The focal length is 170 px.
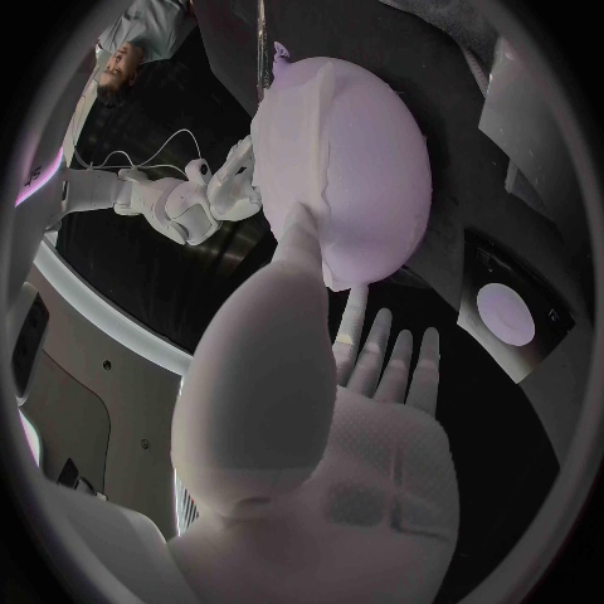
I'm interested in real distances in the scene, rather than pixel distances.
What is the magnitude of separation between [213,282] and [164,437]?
1.146 m

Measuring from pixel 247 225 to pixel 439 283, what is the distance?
123.7 cm

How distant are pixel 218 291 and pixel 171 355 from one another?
73.4 centimetres

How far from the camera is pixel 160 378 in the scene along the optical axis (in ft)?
3.923

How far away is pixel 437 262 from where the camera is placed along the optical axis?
20.7cm

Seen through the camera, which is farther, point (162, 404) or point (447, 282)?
point (162, 404)

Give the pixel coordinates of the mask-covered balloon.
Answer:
(341,165)

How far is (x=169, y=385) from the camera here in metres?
1.237

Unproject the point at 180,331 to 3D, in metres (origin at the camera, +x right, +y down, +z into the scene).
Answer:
(-1.231, 0.219, 1.451)

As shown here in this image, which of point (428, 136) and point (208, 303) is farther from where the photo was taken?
point (208, 303)

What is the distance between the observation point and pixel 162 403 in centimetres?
111.2

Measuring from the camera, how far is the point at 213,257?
1.222 m

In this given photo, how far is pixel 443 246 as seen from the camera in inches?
6.85

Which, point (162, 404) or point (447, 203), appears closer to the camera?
point (447, 203)

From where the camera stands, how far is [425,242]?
206 mm

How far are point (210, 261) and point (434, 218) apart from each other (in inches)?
55.27

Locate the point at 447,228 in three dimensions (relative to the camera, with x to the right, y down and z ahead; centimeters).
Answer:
(16.2, -6.9, 15.0)

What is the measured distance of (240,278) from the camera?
1.334m
